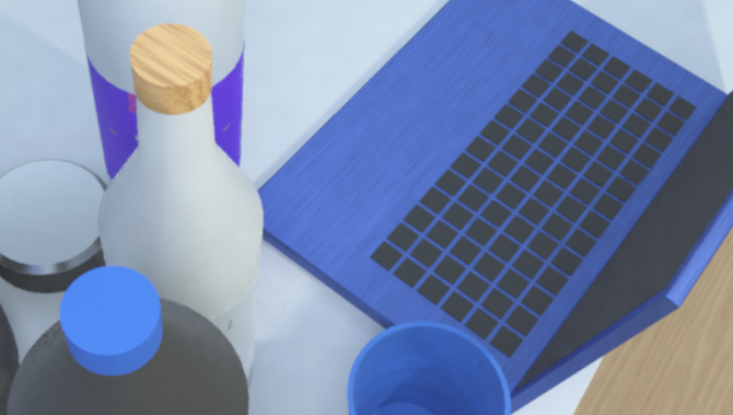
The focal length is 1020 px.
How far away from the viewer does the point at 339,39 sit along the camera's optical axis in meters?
0.782

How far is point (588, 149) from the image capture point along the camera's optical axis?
739 mm

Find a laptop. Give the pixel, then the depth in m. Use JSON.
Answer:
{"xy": [527, 180], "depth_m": 0.719}

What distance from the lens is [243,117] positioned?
0.733 m

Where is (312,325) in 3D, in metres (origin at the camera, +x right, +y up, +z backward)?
(-0.035, -0.076, -0.654)

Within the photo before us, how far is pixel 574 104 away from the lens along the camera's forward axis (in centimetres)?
76.0

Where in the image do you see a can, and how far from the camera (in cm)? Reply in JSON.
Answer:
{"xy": [43, 225], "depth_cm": 62.9}

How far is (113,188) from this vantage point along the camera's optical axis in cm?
45.2

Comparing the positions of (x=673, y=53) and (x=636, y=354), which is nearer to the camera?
(x=673, y=53)

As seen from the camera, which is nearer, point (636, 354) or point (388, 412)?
point (388, 412)

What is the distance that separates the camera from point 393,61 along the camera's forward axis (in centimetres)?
76.2

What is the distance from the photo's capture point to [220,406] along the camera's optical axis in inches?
14.12

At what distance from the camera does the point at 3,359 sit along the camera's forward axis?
1.906ft

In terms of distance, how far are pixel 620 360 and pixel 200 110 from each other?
1.295 m

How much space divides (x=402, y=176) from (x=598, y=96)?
0.170 meters

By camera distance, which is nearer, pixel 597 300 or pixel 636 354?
pixel 597 300

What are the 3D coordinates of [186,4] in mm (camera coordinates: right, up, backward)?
(-86, 97, -487)

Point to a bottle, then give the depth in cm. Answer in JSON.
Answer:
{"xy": [129, 391], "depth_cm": 32.2}

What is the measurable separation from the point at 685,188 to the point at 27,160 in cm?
43.0

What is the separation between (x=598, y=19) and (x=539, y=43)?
5.8 cm
